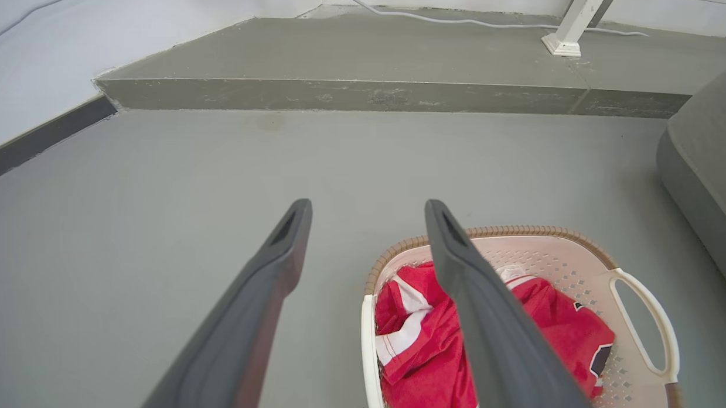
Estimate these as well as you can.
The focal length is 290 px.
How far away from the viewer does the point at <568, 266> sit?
35.2 centimetres
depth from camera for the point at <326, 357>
37.3 centimetres
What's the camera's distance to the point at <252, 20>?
66.1 centimetres
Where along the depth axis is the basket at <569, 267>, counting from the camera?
35.1 centimetres
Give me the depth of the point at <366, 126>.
59.0 centimetres
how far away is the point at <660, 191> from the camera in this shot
54.2 centimetres
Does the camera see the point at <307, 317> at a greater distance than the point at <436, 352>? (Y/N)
Y
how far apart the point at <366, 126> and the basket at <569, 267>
41.9 centimetres
